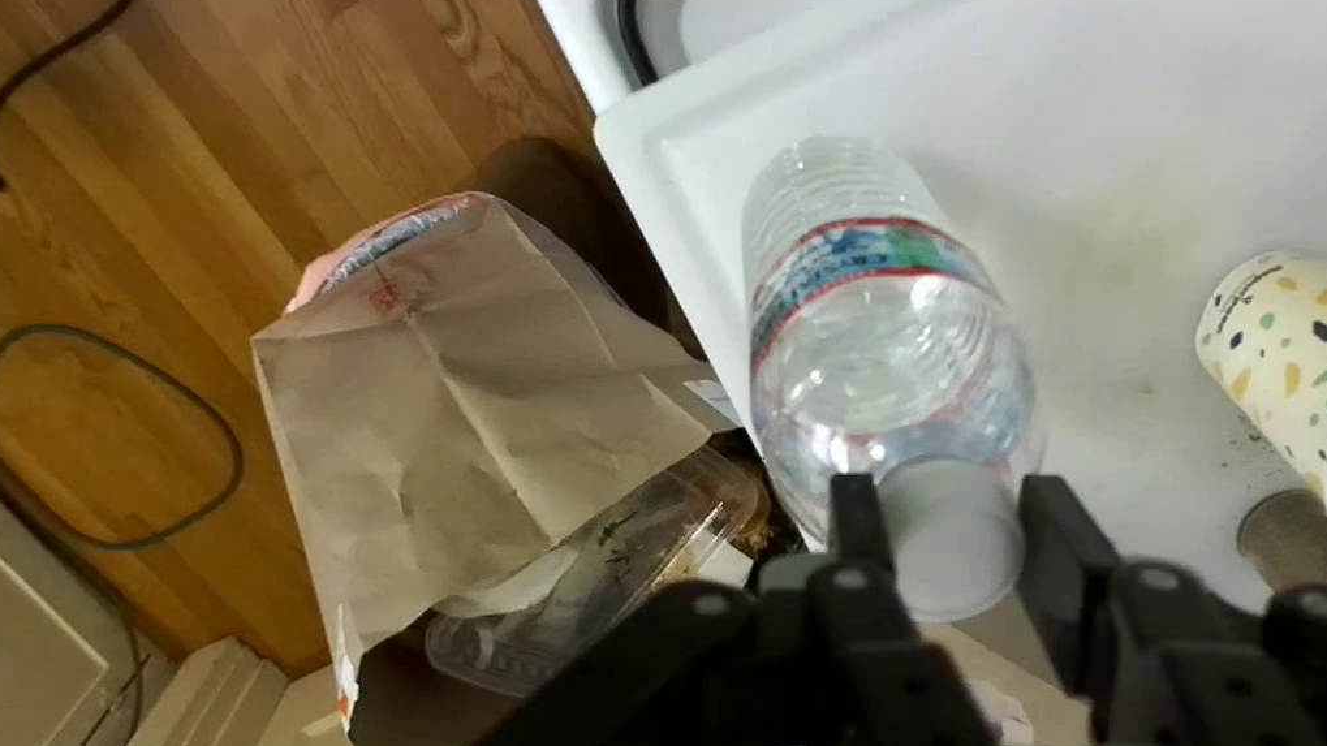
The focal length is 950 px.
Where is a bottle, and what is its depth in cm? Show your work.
Pixel: (893, 382)
Opposite edges: (751, 384), (1030, 371)
Apparent size = √((1030 - 751)² + (384 - 371)²) = 279 px
Real size ≈ 6.0 cm
Depth = focal length · real size / apparent size = 950 · 6.0 / 279 = 20.4 cm
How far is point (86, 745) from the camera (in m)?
1.361
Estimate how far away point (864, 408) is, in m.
0.193
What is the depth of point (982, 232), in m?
0.362
